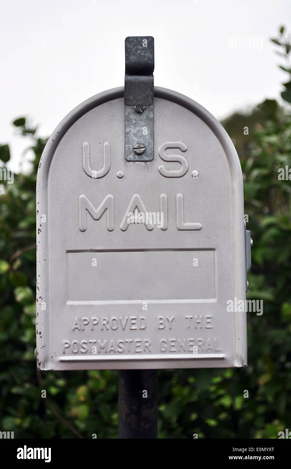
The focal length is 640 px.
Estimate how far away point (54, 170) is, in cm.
50.6
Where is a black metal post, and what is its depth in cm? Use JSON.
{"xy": [138, 404], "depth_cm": 54.5}
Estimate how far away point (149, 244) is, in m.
0.501
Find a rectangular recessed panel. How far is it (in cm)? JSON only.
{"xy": [141, 275], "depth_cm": 49.9}
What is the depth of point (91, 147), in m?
0.506
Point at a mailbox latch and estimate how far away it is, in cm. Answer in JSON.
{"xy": [139, 98], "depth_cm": 50.7}
